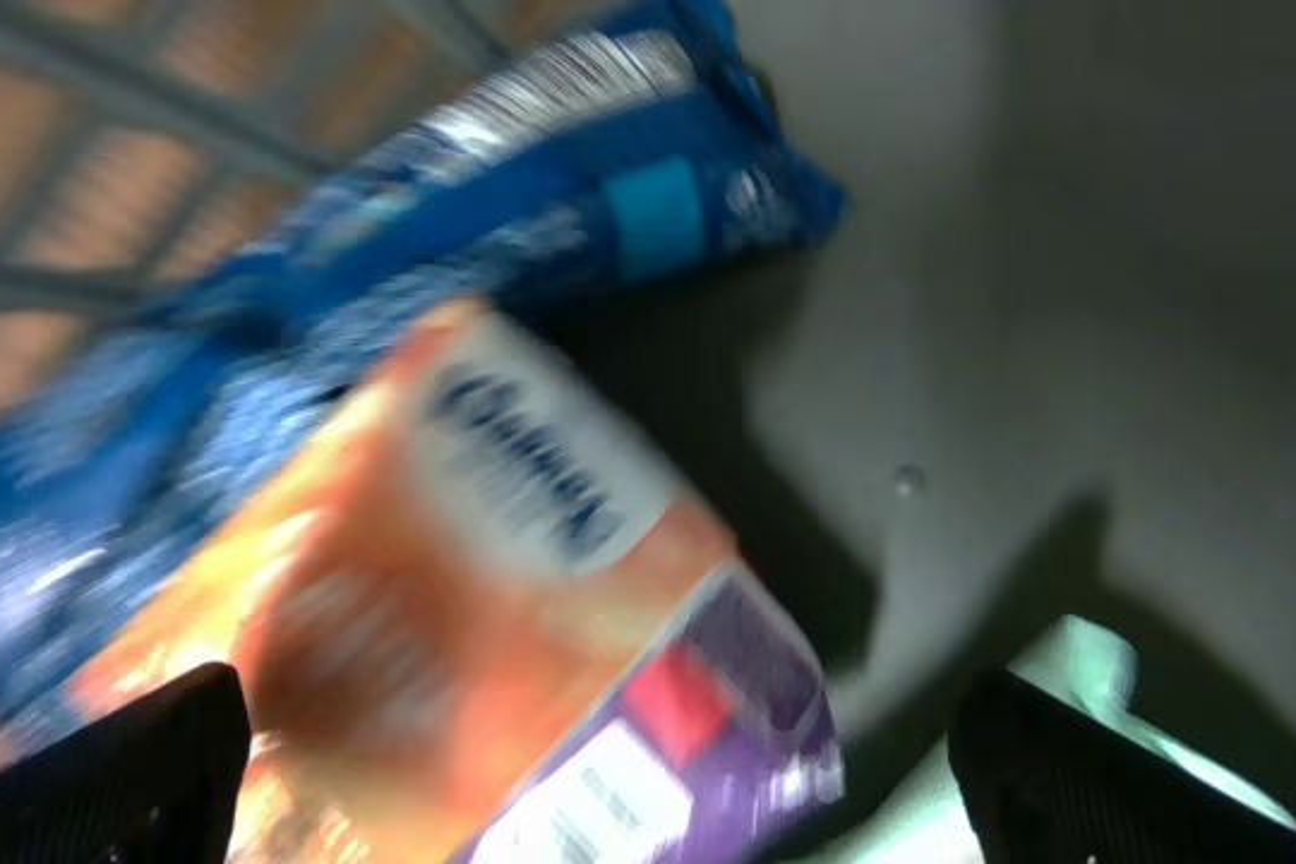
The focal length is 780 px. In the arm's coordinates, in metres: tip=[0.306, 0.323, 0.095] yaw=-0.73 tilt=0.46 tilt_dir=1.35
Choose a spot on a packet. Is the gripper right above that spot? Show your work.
Packet: pixel (531, 680)
Where the gripper would land: (601, 683)
Error right in the picture ≈ -0.008 m
Error up in the picture ≈ 0.000 m
Picture right, in the arm's axes = (cos(yaw), sin(yaw)) = (cos(-0.73), sin(-0.73)) = (0.745, -0.667)
Picture up, in the arm's axes = (-sin(yaw), cos(yaw)) = (0.667, 0.745)
Move = error right × picture right + error up × picture up = -0.008 × (0.745, -0.667) + 0.000 × (0.667, 0.745) = (-0.006, 0.005) m
Target = tip + move = (0.306, 0.323) + (-0.006, 0.005) = (0.300, 0.328) m
Distance to move = √((-0.006)² + 0.005²) = 0.008 m
Lined up (within 0.02 m)? 0.008 < 0.02, so yes
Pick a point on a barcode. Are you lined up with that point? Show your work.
Barcode: pixel (591, 75)
Where the gripper would land: (601, 683)
Error right in the picture ≈ -0.009 m
Error up in the picture ≈ 0.091 m
Picture right, in the arm's axes = (cos(yaw), sin(yaw)) = (cos(-0.73), sin(-0.73)) = (0.745, -0.667)
Picture up, in the arm's axes = (-sin(yaw), cos(yaw)) = (0.667, 0.745)
Move = error right × picture right + error up × picture up = -0.009 × (0.745, -0.667) + 0.091 × (0.667, 0.745) = (0.054, 0.074) m
Target = tip + move = (0.306, 0.323) + (0.054, 0.074) = (0.360, 0.397) m
Distance to move = √(0.054² + 0.074²) = 0.092 m
Lined up (within 0.02 m)? 0.092 ≥ 0.02, so no
